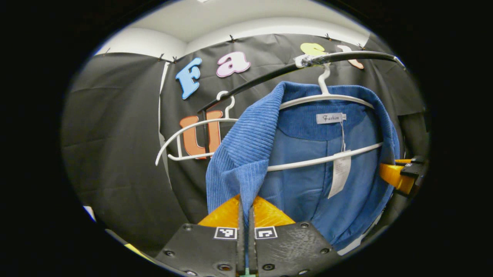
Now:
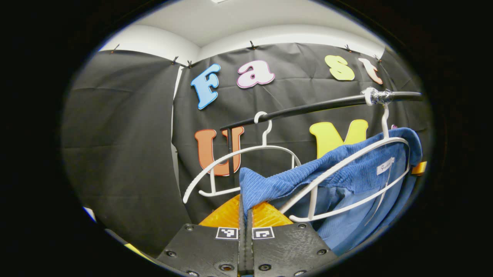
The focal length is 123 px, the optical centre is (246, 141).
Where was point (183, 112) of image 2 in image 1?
[169, 103]
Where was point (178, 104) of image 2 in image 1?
[165, 96]
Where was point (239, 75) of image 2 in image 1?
[219, 66]
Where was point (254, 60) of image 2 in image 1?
[232, 52]
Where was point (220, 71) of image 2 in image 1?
[201, 64]
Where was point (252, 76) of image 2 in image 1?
[230, 66]
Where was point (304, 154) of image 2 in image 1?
hidden
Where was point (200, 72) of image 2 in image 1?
[183, 66]
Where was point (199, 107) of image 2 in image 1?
[183, 97]
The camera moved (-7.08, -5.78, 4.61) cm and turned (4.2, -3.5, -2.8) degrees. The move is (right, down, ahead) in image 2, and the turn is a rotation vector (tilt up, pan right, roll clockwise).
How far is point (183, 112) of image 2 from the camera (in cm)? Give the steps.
In image 1: (169, 103)
Lens distortion: too large to triangulate
Depth ≈ 72.3 cm
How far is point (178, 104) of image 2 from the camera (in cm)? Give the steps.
In image 1: (165, 96)
Lens distortion: too large to triangulate
Depth ≈ 73.4 cm
